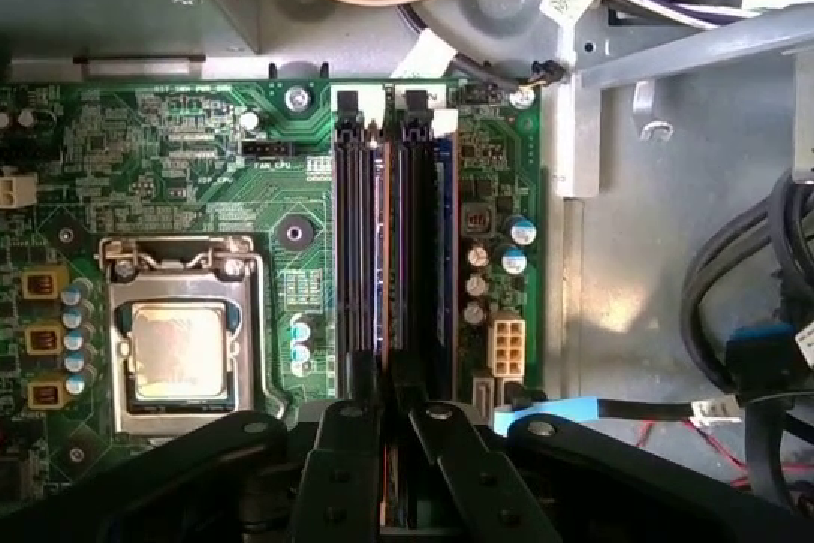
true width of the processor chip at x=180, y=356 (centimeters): 3.0
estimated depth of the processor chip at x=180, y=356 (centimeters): 19.2
